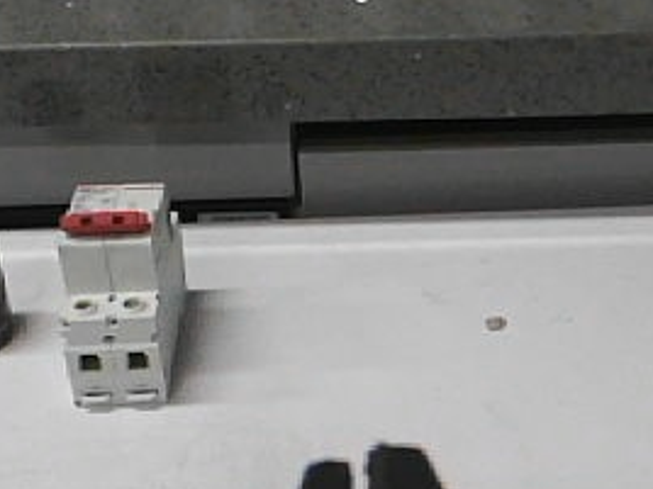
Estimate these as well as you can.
the spot at pixel (x=154, y=463) depth from viewpoint (millimetres): 435
the spot at pixel (x=154, y=463) → the spot at pixel (x=174, y=392) length (millimetres): 39
range to the spot at pixel (x=174, y=392) (millimetres): 468
the spot at pixel (x=215, y=71) depth from viewpoint (millimetres): 528
farther from camera (the spot at pixel (x=123, y=210) vs the spot at pixel (x=242, y=237)): spot at pixel (x=242, y=237)
